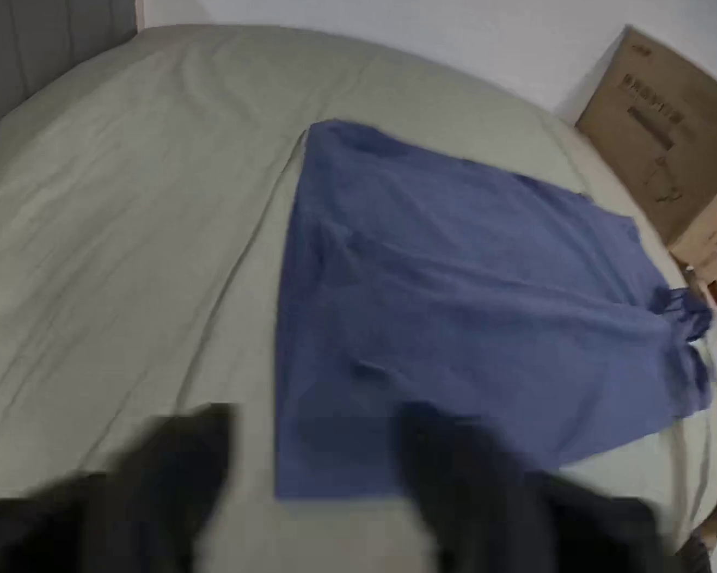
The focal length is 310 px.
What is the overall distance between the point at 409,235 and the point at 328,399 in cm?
14.5

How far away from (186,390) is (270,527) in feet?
0.28

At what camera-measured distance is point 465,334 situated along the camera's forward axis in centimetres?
21.3

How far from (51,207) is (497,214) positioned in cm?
43.8

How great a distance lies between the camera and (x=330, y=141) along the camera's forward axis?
296 millimetres

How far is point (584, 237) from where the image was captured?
33.9cm

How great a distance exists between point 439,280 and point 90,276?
0.25 meters

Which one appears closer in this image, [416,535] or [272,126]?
[416,535]

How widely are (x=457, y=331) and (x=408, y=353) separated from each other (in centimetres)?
4.4

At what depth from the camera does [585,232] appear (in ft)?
1.14

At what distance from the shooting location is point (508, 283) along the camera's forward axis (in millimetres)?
249

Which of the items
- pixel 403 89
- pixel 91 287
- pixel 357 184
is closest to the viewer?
pixel 91 287

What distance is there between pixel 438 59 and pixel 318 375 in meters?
0.98

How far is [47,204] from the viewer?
0.573 feet

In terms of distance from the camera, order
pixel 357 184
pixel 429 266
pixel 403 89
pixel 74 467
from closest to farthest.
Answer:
1. pixel 74 467
2. pixel 429 266
3. pixel 357 184
4. pixel 403 89

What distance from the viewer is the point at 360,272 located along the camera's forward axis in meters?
0.22

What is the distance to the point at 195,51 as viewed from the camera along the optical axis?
1.404ft

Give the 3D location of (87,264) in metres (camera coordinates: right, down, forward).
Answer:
(-0.191, -0.015, 0.162)

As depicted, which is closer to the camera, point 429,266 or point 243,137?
point 429,266

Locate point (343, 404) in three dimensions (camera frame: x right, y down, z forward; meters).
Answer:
(-0.007, 0.065, 0.164)

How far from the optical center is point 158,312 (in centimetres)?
16.3

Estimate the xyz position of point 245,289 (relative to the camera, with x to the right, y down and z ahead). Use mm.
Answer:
(-72, 2, 188)
